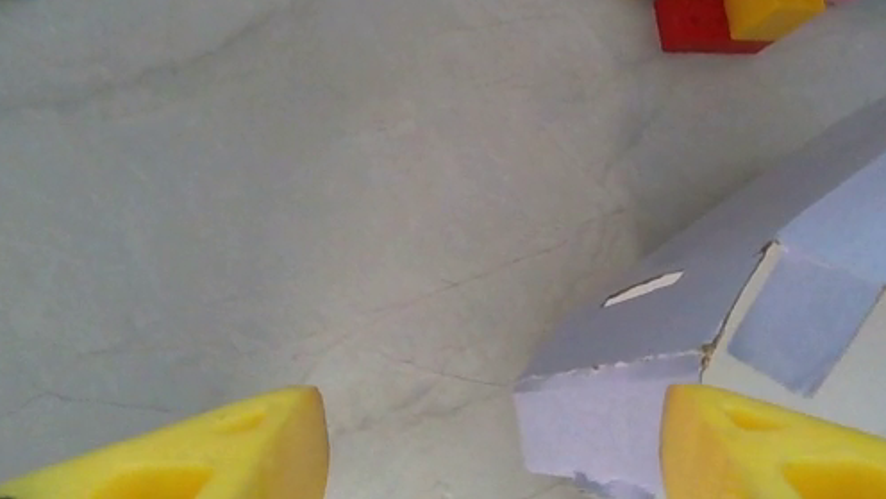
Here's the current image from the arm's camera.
Prompt: Gripper stays still; the box at column 615, row 414 moves. Left or right in the image to align?
Response: left

Prompt: Along the horizontal axis, is the red brick at column 704, row 22 left of the end effector? (yes/no)
Response: no

Prompt: i need to know: does the red brick at column 704, row 22 go farther from the camera or closer to the camera when it's moved to the box at column 615, row 414?
Response: closer

